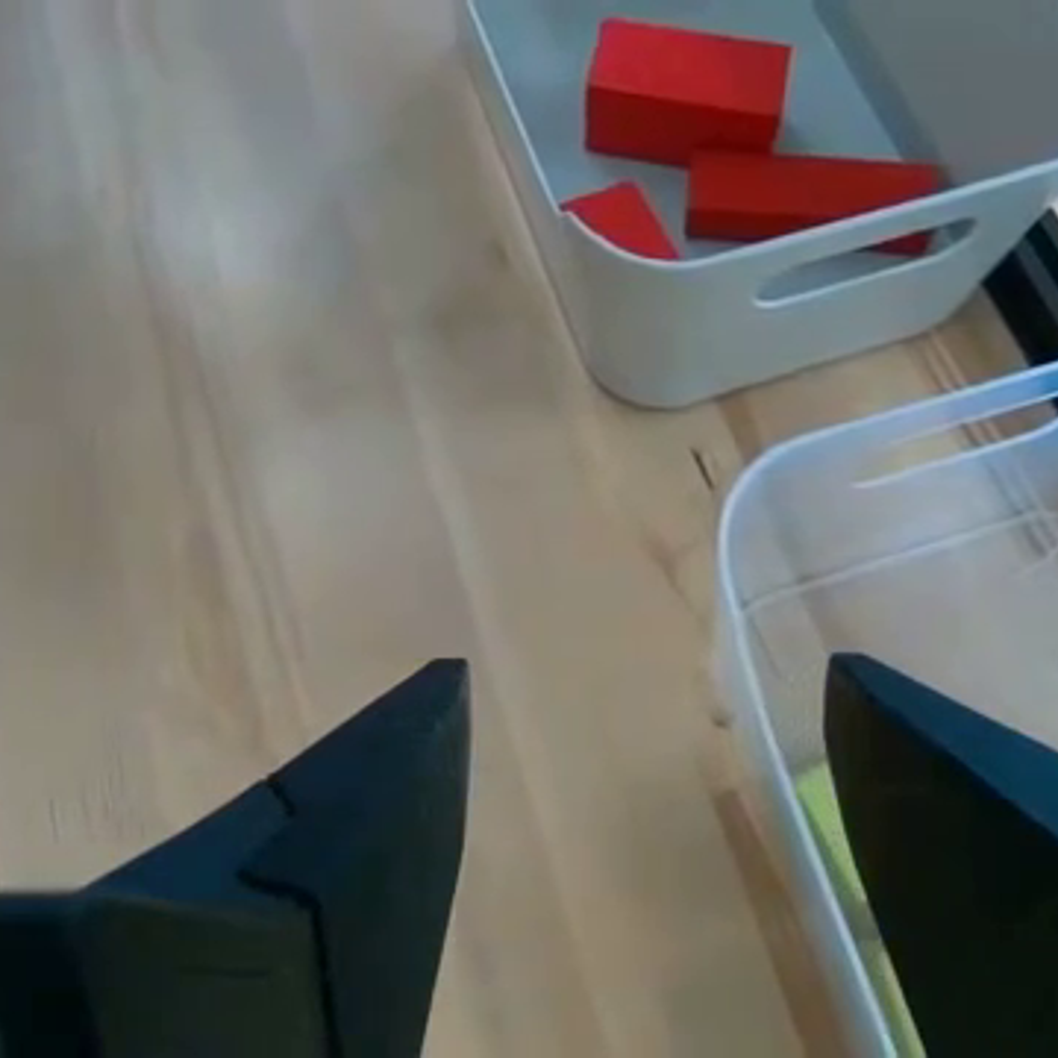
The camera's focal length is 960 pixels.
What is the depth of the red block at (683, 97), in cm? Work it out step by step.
Actual span ~ 5.9 cm
Endpoints: (590, 82), (781, 113)
Span in pixels = sqrt((781 - 590)**2 + (113 - 82)**2) = 193 px
Distance = focal length * actual span / span in pixels = 960 * 5.9 / 193 = 29.3 cm
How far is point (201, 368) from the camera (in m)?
0.293
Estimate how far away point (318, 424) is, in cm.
28.5
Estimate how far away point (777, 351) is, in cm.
26.8
